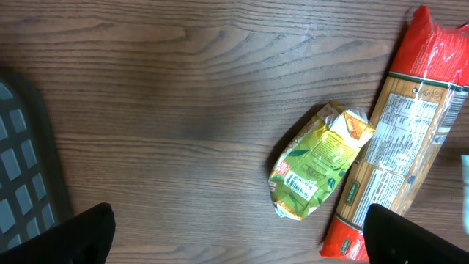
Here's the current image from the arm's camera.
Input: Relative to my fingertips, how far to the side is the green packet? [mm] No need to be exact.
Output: right by 85
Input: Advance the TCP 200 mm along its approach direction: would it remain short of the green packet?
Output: no
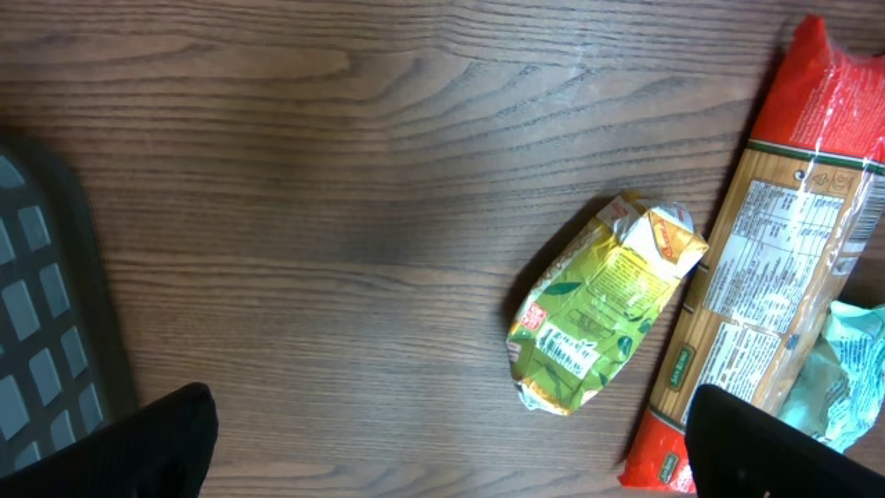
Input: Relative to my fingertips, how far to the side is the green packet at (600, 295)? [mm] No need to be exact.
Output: right by 85
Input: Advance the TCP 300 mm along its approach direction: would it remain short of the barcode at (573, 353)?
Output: no
